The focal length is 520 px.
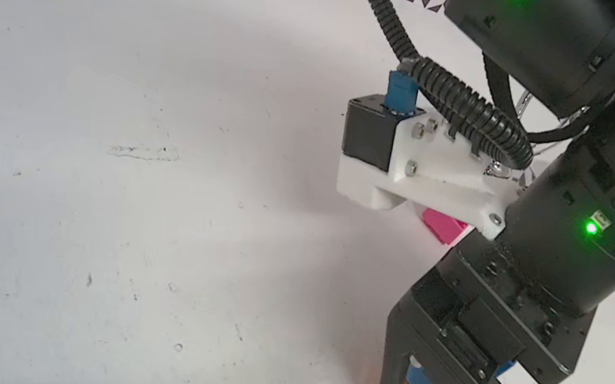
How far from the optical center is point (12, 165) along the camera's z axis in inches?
10.86

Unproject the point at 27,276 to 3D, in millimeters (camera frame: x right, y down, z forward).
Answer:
(-113, 35, 246)

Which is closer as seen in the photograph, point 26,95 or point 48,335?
point 48,335

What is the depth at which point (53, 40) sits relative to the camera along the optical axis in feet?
1.109

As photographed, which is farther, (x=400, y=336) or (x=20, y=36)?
(x=20, y=36)

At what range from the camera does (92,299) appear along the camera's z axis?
0.252 metres

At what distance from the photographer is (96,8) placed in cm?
37.4

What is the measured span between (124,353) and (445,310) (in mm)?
140

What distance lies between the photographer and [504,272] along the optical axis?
207 mm

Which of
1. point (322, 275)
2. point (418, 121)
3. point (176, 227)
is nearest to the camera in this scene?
point (418, 121)

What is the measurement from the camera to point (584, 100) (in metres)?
0.174

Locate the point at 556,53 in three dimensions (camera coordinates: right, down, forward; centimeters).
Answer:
(8.7, -4.4, 16.9)

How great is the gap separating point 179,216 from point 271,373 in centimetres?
9.4

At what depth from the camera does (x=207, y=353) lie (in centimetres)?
26.0

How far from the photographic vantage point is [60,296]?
24.7 centimetres

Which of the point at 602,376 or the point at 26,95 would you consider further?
the point at 602,376

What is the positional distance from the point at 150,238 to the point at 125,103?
0.292 ft

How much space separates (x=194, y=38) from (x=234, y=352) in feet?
0.751

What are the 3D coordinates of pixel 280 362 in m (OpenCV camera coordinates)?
(-0.010, 0.084, 0.274)

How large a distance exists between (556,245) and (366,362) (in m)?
0.142

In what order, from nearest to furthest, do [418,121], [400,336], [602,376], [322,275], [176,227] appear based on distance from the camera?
[400,336]
[418,121]
[176,227]
[322,275]
[602,376]

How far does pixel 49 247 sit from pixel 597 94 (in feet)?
0.780

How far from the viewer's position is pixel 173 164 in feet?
1.060
